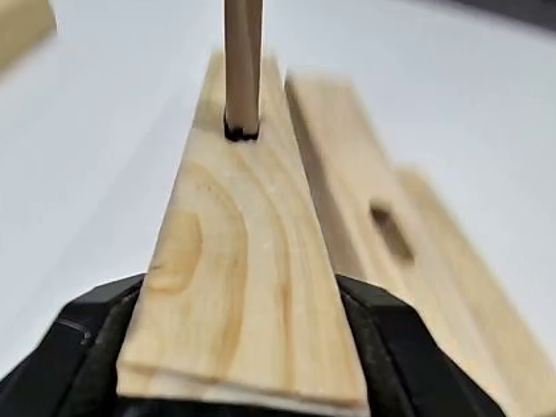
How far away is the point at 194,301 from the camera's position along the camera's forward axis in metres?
0.070

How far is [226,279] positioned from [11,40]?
212 mm

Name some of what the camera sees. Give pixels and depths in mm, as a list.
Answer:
- leg (243, 275): 77 mm

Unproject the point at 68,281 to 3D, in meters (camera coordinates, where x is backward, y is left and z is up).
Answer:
(-0.134, 0.074, -0.026)

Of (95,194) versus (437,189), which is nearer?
(95,194)

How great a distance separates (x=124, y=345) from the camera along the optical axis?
0.203 feet

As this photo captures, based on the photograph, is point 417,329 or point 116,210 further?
point 116,210

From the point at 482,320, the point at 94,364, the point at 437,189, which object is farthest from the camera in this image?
the point at 437,189

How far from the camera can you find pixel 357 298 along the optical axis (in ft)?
0.253

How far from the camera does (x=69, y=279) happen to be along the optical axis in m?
0.135

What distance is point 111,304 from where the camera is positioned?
2.67 inches

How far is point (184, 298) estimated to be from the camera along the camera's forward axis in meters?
0.071

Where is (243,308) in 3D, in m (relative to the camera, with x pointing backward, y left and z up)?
(-0.071, 0.006, -0.018)

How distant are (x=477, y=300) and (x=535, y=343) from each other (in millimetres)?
24

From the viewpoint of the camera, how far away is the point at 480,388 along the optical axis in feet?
0.198

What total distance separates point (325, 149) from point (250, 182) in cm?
9.7

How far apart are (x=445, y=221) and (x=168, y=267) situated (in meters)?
0.150

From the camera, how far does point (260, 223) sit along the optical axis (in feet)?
0.296
